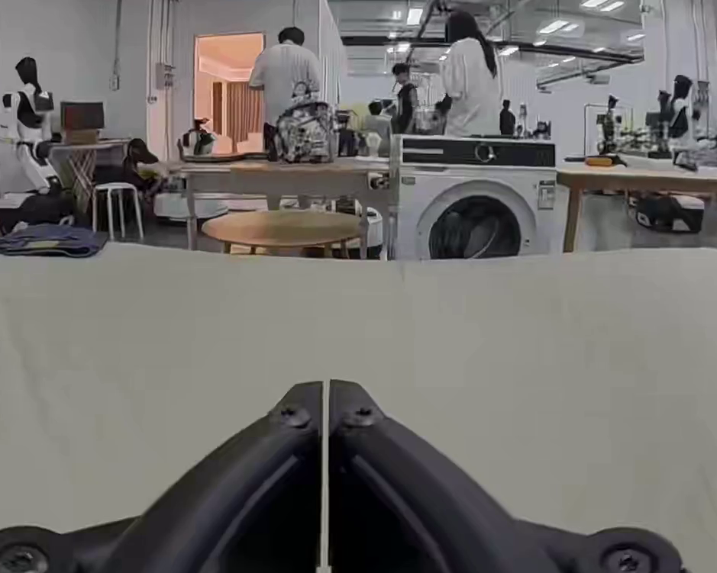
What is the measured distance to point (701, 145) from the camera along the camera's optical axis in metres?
3.32

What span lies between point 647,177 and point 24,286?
2021 mm

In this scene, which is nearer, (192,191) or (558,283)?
(558,283)

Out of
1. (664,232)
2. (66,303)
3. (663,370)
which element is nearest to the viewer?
(663,370)

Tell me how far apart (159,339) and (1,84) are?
4986mm

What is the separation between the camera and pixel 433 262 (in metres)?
1.03

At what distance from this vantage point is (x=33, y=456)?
327mm

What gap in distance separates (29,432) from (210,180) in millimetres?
1426

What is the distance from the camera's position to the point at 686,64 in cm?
475.7

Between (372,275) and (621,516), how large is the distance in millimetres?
686

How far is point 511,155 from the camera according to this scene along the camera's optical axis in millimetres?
1440

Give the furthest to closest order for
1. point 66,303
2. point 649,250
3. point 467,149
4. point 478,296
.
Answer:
1. point 467,149
2. point 649,250
3. point 478,296
4. point 66,303

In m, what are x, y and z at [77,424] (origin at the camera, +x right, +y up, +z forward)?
(-0.288, -0.162, 0.389)

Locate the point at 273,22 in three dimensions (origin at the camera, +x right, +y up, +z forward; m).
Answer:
(-1.227, 3.882, 5.509)

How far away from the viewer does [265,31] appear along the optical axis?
5.56 m

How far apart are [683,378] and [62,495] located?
725 mm

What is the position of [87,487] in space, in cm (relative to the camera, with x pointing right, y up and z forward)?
(-23.0, -19.3, 31.8)

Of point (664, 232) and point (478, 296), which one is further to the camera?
point (664, 232)

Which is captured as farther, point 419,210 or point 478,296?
point 419,210

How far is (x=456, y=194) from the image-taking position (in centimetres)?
149.3

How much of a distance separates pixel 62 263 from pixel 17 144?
3.17 meters

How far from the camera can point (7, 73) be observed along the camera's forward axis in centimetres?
332.2

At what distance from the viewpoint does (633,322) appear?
2.210ft
